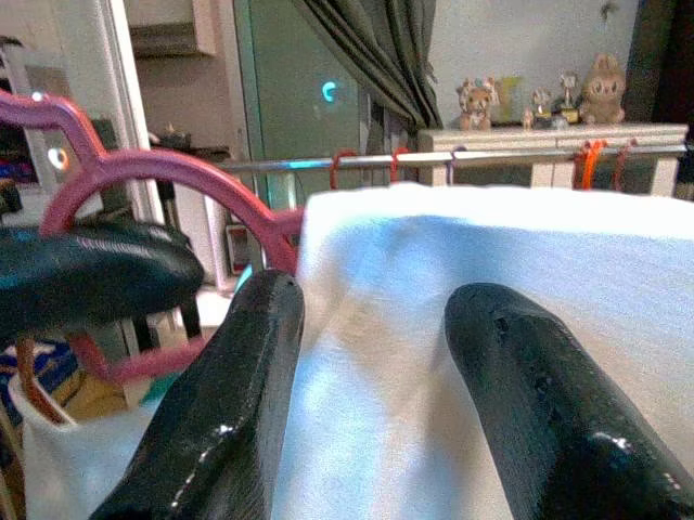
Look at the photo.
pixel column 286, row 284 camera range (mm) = 90
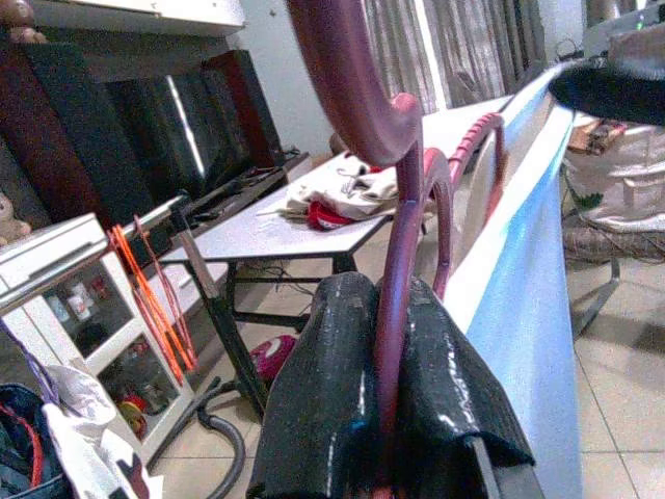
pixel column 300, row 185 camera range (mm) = 1036
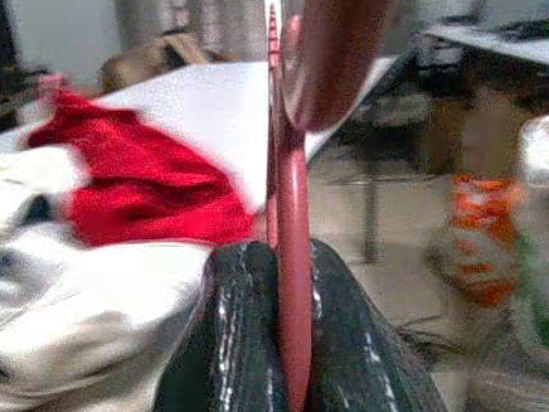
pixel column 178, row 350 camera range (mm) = 68
